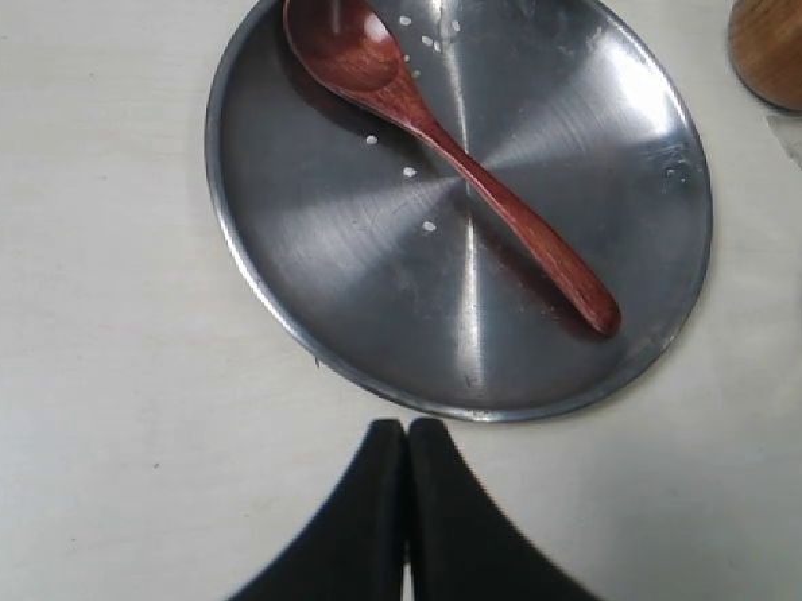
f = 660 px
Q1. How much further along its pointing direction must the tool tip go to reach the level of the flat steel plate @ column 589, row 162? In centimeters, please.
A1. Approximately 17.9 cm

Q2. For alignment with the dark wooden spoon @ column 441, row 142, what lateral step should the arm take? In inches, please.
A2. 0.6 in to the right

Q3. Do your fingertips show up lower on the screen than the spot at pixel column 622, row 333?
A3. Yes

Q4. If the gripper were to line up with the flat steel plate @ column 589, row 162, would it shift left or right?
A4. Right

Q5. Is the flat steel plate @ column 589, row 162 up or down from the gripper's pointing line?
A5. Up

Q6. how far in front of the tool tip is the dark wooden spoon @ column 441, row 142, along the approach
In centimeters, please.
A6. Approximately 15.4 cm

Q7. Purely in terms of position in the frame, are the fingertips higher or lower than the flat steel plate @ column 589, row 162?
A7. Lower

